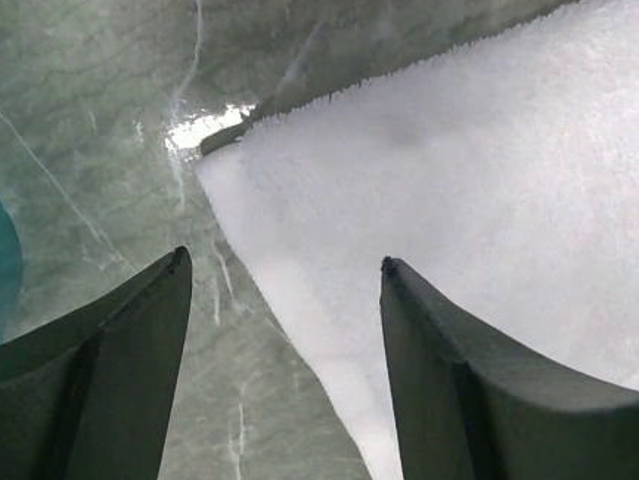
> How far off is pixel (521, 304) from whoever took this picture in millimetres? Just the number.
233
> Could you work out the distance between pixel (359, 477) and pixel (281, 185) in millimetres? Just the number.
179
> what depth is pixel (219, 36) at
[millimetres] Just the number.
173
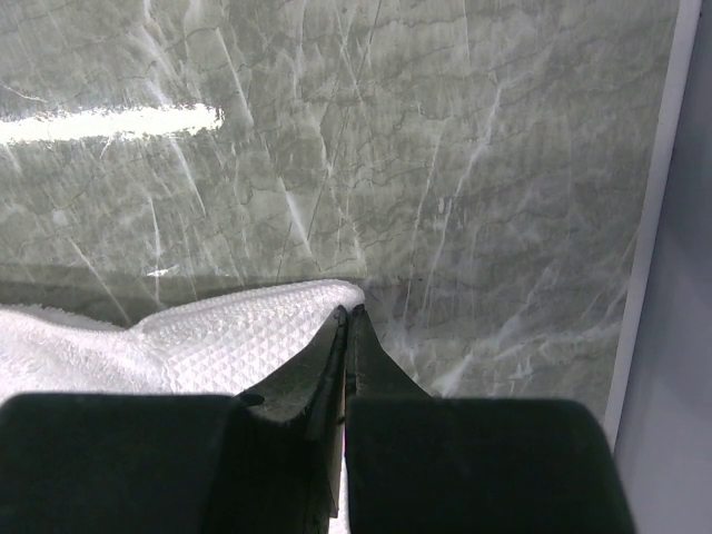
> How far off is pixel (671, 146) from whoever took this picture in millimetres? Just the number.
135
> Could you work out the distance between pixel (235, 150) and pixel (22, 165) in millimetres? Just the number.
68
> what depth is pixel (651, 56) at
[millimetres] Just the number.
123
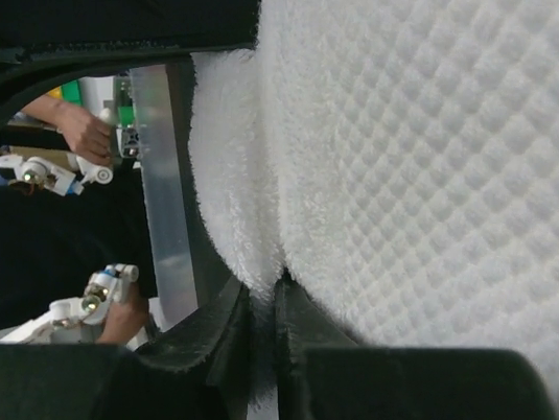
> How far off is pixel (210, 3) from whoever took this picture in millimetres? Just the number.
124
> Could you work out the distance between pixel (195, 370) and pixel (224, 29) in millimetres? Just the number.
102
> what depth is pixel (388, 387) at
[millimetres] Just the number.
31
